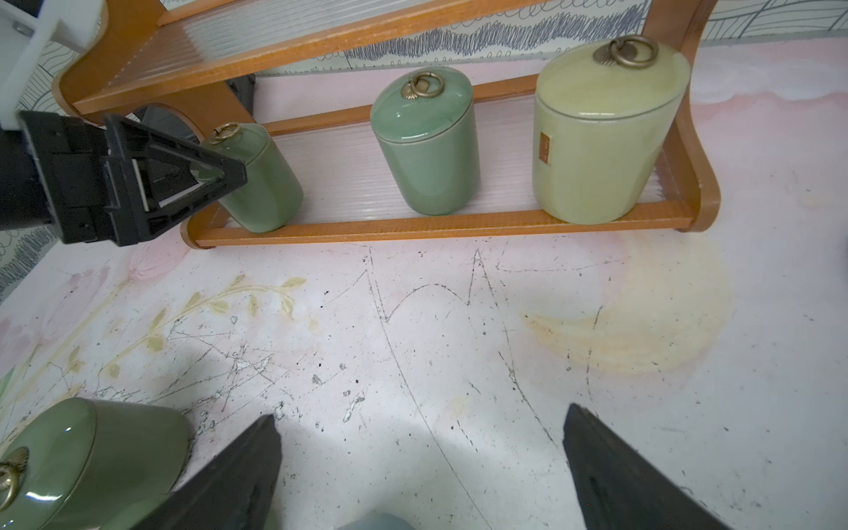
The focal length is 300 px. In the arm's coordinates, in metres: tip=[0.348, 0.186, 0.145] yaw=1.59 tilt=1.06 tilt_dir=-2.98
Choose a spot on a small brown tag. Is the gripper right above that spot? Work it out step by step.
Small brown tag: pixel (543, 138)
Where the gripper would land: (467, 449)
Error right in the image ≈ 0.073 m
Error up in the image ≈ 0.161 m
Image right, in the arm's axes = (cos(yaw), sin(yaw)) = (cos(1.59), sin(1.59)) = (-0.019, 1.000)
Image up, in the arm's axes = (-sin(yaw), cos(yaw)) = (-1.000, -0.019)
Move = error right · image right + error up · image up = 0.073 · (-0.019, 1.000) + 0.161 · (-1.000, -0.019) = (-0.162, 0.070) m
New position = tip + move = (0.348, 0.186) + (-0.162, 0.070) = (0.186, 0.256) m
Distance to move = √((-0.162)² + 0.070²) = 0.176 m
Lined up (within 0.02 m)? 0.176 ≥ 0.02, so no
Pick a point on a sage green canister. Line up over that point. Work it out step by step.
Sage green canister: pixel (263, 205)
Where the gripper would land: (467, 449)
Error right in the image ≈ -0.174 m
Error up in the image ≈ 0.186 m
Image right, in the arm's axes = (cos(yaw), sin(yaw)) = (cos(1.59), sin(1.59)) = (-0.019, 1.000)
Image up, in the arm's axes = (-sin(yaw), cos(yaw)) = (-1.000, -0.019)
Move = error right · image right + error up · image up = -0.174 · (-0.019, 1.000) + 0.186 · (-1.000, -0.019) = (-0.183, -0.178) m
New position = tip + move = (0.348, 0.186) + (-0.183, -0.178) = (0.165, 0.008) m
Distance to move = √((-0.183)² + (-0.178)²) = 0.255 m
Lined up before moving (within 0.02 m)? 0.255 ≥ 0.02, so no
